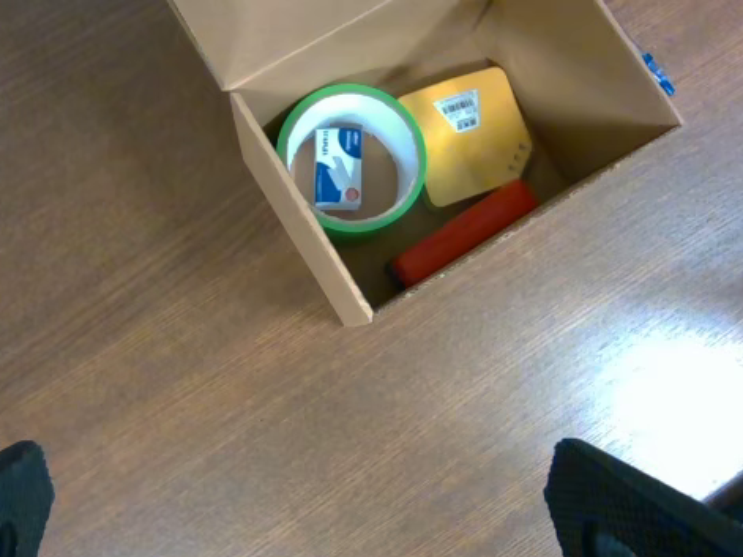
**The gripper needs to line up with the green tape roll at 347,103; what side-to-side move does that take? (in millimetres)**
My estimate is 26 millimetres right.

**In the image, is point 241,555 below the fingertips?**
Yes.

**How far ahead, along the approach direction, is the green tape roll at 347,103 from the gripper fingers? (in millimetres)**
Roughly 260 millimetres ahead of the tips.

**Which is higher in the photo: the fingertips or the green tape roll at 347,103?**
In the photo, the green tape roll at 347,103 appears higher than the fingertips.

